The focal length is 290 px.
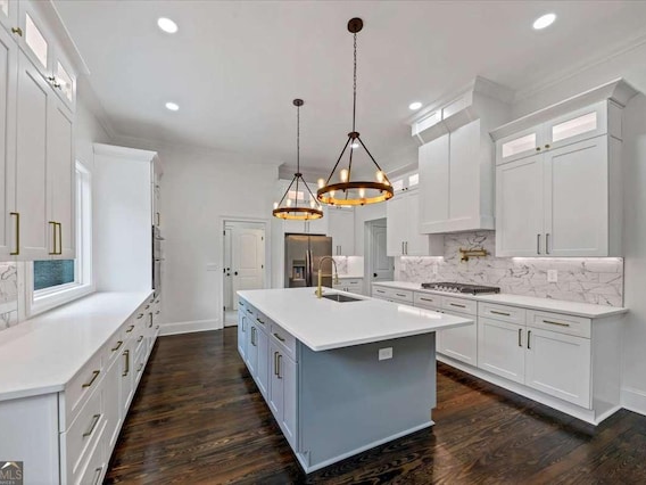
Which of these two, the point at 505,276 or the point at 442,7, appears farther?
the point at 505,276

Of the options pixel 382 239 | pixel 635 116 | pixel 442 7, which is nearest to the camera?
pixel 442 7

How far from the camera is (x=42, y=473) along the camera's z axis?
3.73 ft

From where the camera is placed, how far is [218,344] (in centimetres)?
434

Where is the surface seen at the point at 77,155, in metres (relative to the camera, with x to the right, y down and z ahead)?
(-2.57, -0.91, 2.99)

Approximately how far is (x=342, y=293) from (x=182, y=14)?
2974mm

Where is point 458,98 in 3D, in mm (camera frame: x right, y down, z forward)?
(1549, -1646, 3383)

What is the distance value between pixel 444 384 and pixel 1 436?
329cm

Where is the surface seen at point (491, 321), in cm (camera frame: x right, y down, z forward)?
(177, 83, 311)

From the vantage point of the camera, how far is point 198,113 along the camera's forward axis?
378 centimetres

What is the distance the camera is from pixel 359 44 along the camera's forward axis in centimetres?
256

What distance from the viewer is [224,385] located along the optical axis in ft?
9.84

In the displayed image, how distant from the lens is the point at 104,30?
2342mm

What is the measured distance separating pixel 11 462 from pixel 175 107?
3.64 meters

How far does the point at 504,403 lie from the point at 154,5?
436 cm

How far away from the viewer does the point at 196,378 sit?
3.15 m

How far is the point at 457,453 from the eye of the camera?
202 centimetres

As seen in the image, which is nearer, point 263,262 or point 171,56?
point 171,56

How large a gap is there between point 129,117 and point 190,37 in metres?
2.12

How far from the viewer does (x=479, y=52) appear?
272cm

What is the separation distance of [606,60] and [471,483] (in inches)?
146

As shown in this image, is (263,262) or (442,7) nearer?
(442,7)

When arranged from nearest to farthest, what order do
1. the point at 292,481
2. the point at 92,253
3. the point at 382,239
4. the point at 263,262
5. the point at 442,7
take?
the point at 292,481, the point at 442,7, the point at 92,253, the point at 263,262, the point at 382,239
